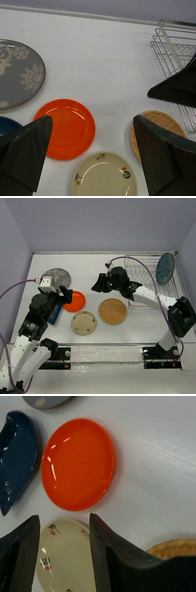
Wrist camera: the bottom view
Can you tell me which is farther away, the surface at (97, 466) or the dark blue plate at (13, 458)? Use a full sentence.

Of the two, the surface at (97, 466) and the dark blue plate at (13, 458), the farther is the dark blue plate at (13, 458).

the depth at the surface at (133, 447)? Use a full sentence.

As far as I can tell, the surface at (133, 447) is 31.1 centimeters from the camera.

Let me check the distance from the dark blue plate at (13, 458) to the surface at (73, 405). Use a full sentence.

The distance from the dark blue plate at (13, 458) to the surface at (73, 405) is 17.0 centimeters.

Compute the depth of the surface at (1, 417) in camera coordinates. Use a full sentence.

The depth of the surface at (1, 417) is 49.3 centimeters.

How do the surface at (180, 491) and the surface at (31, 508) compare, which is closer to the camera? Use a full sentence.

Between the surface at (180, 491) and the surface at (31, 508), the one more in the foreground is the surface at (180, 491).

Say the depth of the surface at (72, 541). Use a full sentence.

From the viewpoint of this photo, the surface at (72, 541) is 35.3 centimeters away.

